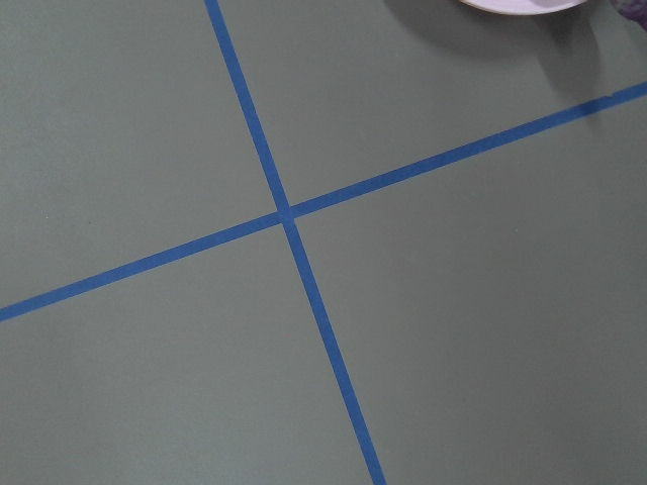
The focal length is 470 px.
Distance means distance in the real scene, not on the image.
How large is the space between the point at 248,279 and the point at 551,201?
0.25m

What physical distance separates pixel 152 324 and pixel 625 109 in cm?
41.2

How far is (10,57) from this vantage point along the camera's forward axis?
0.38 m

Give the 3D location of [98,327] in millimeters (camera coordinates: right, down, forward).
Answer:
(-182, 68, 380)

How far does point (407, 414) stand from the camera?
0.37 meters

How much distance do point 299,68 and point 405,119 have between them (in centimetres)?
9.4

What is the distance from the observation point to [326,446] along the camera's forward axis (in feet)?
1.23

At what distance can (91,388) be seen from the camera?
1.250ft

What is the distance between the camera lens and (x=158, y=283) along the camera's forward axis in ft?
1.24

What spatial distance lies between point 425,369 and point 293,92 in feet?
0.80

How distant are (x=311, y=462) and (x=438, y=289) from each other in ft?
0.56

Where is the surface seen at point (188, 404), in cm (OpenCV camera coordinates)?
(-10.9, 12.9, 37.9)

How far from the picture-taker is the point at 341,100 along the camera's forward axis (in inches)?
14.69

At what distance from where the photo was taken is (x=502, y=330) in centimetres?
37.0

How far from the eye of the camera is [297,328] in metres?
0.38

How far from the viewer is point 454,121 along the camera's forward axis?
1.215 feet

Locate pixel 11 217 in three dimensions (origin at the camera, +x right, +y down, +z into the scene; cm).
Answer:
(-25.5, -2.2, 38.2)

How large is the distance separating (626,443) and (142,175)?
44.1 centimetres
